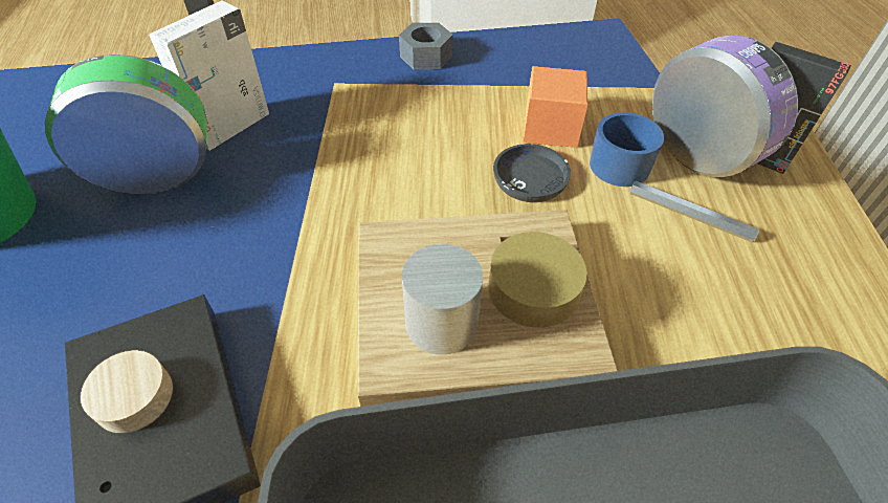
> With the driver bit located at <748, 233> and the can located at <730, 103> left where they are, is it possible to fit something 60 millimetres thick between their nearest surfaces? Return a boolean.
False
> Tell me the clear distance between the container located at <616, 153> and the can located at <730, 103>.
13 millimetres.
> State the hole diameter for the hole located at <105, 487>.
5 millimetres.
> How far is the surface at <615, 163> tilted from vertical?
1°.
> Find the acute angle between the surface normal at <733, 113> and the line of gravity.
90°.
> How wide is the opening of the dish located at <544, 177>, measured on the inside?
47 millimetres.
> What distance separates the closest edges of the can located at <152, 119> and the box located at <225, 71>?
4 millimetres.
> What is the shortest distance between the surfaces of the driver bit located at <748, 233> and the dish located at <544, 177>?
40 millimetres.
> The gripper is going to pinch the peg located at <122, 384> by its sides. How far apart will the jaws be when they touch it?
34 millimetres.
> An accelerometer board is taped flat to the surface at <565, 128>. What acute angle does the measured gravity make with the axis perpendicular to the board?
90°.
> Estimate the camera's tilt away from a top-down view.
39°.
